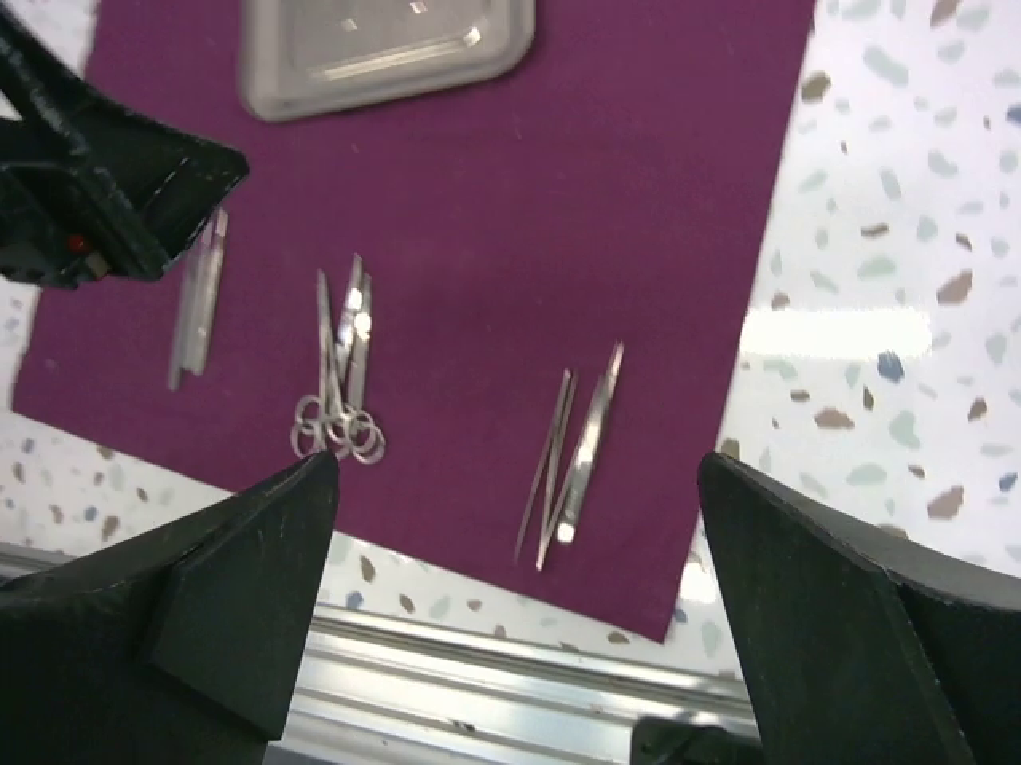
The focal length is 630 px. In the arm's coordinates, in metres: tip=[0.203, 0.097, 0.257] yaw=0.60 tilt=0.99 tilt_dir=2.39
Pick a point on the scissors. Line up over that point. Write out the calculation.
Scissors: at (331, 423)
Going straight down, the gripper lands at: (650, 451)
Error right in the image ~ -0.232 m
Error up in the image ~ 0.019 m
Image right, in the arm's axes = (cos(yaw), sin(yaw)) = (cos(0.60), sin(0.60)) = (0.825, 0.565)
Image up, in the arm's axes = (-sin(yaw), cos(yaw)) = (-0.565, 0.825)
Move = error right * image right + error up * image up = -0.232 * (0.825, 0.565) + 0.019 * (-0.565, 0.825) = (-0.202, -0.115) m
New position = tip + move = (0.203, 0.097) + (-0.202, -0.115) = (0.001, -0.018) m
Length of the move = sqrt((-0.202)**2 + (-0.115)**2) = 0.232 m
Lined up before the move (within 0.02 m)? 0.232 >= 0.02, so no
